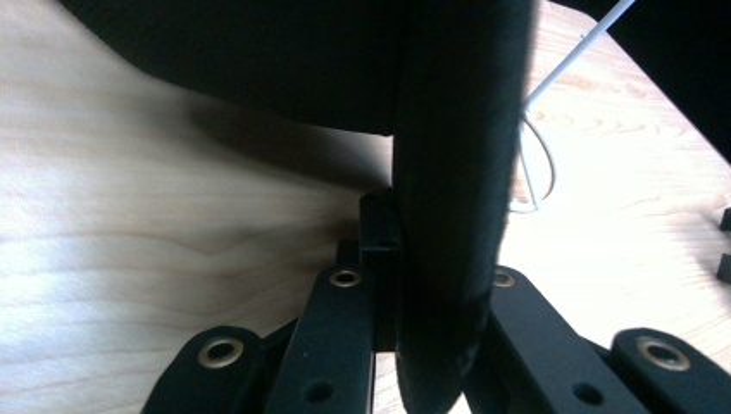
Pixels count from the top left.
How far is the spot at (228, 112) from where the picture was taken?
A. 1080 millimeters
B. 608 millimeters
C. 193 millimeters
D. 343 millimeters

C

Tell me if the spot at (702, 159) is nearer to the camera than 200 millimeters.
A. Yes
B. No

B

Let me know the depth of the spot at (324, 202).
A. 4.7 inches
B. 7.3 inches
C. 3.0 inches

B

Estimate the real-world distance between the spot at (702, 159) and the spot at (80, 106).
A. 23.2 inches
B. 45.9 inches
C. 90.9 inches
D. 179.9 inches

A

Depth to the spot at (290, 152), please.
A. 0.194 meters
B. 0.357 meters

A

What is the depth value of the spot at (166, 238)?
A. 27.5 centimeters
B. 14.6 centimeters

B

